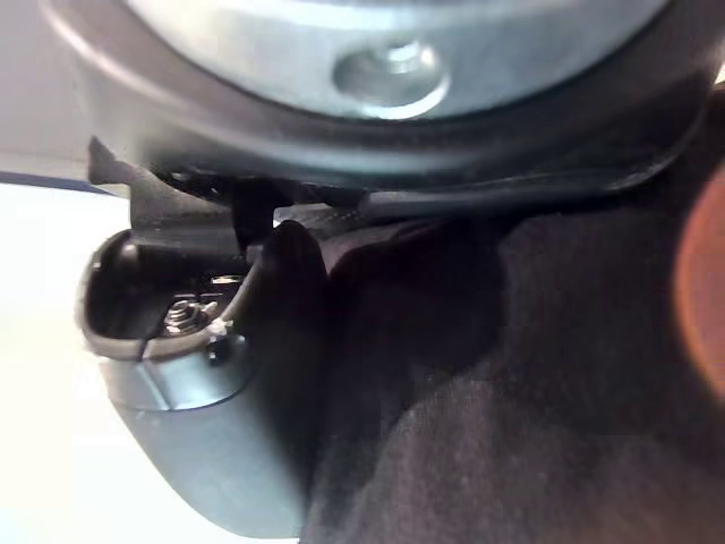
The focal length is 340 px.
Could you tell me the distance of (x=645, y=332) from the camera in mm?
72

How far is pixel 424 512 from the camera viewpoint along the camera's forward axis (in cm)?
7.0

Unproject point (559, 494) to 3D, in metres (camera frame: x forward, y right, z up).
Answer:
(0.063, 0.035, -0.041)

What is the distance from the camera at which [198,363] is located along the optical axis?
0.06m

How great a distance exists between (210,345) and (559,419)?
0.226 ft

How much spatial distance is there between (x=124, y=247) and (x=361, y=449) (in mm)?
68

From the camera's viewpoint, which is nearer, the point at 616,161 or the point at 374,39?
the point at 374,39

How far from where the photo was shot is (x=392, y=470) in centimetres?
7.4

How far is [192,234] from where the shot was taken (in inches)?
2.69

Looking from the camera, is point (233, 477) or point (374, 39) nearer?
point (374, 39)

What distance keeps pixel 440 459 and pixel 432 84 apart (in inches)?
2.71

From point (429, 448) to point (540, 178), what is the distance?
0.07m

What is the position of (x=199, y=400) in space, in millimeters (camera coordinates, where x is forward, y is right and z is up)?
(63, -31, -23)

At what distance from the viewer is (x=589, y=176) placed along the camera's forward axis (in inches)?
3.12

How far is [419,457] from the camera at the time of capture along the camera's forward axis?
2.84 inches

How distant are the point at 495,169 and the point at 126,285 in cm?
8.1

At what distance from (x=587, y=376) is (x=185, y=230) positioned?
88mm

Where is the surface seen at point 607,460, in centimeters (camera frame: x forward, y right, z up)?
(6.3, 4.4, -3.4)

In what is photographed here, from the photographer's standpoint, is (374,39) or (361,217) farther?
(361,217)

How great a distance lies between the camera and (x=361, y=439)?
7.9cm

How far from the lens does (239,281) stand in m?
0.07
